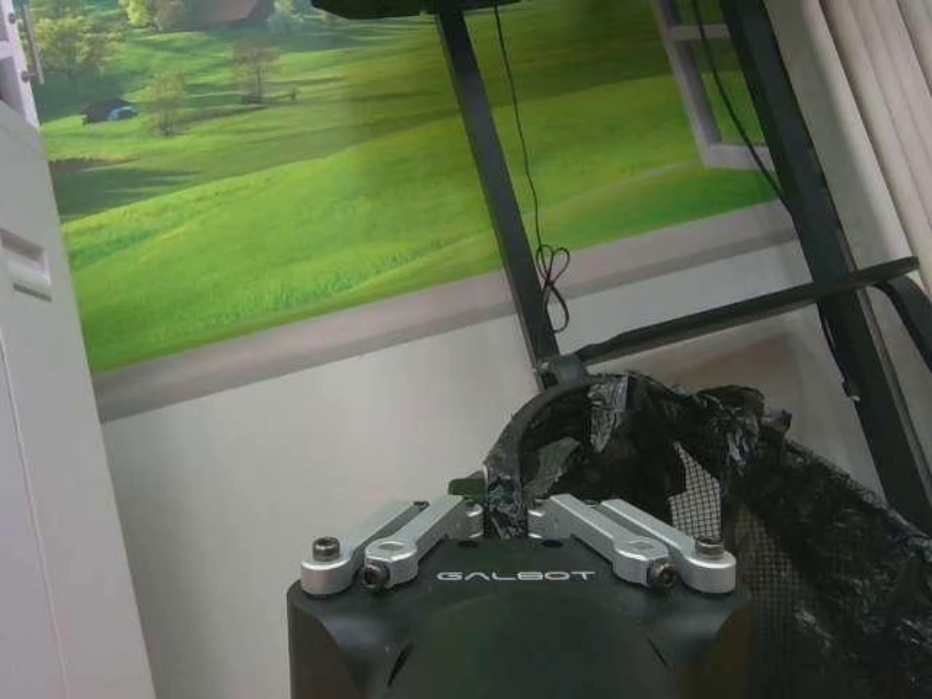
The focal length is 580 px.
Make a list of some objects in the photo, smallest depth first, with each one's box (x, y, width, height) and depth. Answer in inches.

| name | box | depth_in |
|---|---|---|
| white cabinet door | [0, 0, 154, 699] | 23.2 |
| black metal stand | [437, 0, 495, 532] | 30.3 |
| black cable | [494, 0, 77, 333] | 40.7 |

